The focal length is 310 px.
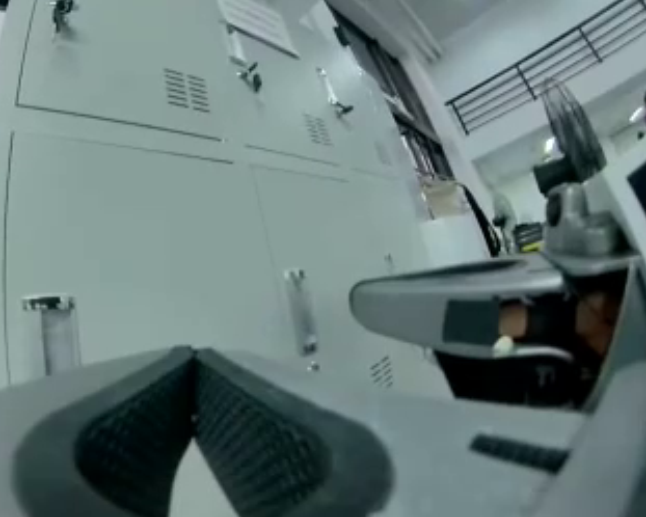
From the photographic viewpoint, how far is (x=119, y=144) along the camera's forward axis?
247mm

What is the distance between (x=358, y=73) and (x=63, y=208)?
0.932 meters

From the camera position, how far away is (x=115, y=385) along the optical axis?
72 millimetres

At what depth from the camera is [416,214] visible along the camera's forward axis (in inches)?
34.40

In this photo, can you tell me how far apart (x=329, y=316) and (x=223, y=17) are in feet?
1.742

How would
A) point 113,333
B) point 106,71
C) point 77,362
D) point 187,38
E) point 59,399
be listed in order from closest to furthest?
point 59,399 → point 77,362 → point 113,333 → point 106,71 → point 187,38

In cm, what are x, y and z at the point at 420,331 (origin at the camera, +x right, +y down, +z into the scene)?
(4.4, 3.3, 15.0)

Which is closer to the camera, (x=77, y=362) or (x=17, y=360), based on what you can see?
(x=17, y=360)

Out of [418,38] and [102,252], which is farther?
[418,38]

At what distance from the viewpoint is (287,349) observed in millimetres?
378

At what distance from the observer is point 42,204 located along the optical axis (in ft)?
0.593

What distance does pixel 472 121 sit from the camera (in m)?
5.726

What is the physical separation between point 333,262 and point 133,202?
1.022ft

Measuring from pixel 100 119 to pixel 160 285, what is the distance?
181 mm

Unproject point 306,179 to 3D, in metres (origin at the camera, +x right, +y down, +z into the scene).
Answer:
(-0.022, -0.122, 0.492)

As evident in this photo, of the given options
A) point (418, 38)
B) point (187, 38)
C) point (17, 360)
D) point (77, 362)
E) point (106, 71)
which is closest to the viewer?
point (17, 360)

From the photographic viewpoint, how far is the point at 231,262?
33.6cm

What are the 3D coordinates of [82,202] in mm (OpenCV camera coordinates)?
(-201, -42, 210)

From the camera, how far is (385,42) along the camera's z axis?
4759 millimetres

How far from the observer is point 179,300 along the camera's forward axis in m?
0.275

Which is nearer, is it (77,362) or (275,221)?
(77,362)

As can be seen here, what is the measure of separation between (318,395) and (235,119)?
15.71 inches

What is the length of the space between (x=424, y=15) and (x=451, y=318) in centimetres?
646.9
